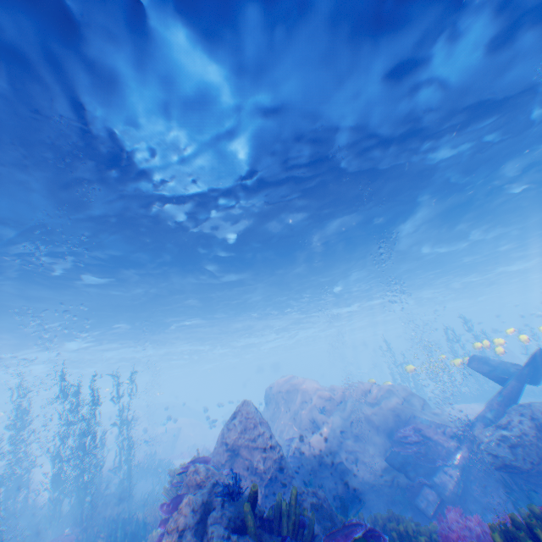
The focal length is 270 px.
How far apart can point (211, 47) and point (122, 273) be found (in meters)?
13.0

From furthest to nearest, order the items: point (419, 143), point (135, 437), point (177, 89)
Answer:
point (135, 437), point (419, 143), point (177, 89)

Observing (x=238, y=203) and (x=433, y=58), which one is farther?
(x=238, y=203)

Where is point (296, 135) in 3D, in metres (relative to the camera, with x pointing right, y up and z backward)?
(0.89, 4.69, -9.35)

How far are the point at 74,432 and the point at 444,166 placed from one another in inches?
935

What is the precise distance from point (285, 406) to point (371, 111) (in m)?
18.0

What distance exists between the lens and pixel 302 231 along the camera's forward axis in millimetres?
15469

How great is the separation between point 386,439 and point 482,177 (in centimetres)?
1415

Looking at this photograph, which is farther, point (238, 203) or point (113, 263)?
point (113, 263)

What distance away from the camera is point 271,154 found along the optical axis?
32.5 ft

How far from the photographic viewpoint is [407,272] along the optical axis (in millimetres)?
26766

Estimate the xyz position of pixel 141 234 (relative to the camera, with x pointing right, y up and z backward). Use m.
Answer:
(-6.08, 1.73, -12.75)

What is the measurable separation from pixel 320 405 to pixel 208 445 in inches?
857

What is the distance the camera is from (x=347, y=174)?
11711mm

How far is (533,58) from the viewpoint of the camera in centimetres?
844

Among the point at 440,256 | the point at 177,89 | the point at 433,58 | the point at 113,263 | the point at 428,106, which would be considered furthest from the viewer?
the point at 440,256

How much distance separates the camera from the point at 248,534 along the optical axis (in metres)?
4.66

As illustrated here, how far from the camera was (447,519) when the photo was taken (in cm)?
716

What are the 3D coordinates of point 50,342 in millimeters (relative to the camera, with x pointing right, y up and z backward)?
(-20364, -6606, -25016)

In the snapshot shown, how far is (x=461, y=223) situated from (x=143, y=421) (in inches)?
1667

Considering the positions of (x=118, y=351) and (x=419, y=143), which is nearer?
(x=419, y=143)

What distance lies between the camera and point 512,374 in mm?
13281

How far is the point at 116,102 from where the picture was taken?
7250 mm
